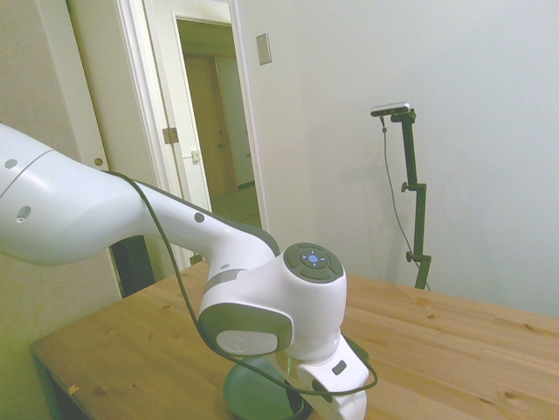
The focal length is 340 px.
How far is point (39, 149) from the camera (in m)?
0.323
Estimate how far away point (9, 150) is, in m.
0.302
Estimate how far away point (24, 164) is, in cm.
30.3
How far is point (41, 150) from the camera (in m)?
0.323
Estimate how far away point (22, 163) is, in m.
0.303
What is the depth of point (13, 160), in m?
0.300
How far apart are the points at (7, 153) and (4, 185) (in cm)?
2.9
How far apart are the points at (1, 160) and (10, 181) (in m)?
0.020
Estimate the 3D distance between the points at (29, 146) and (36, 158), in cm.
1.4
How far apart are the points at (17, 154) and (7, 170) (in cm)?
1.8
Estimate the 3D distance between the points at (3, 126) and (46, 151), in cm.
4.1
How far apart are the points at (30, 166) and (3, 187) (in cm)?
3.0
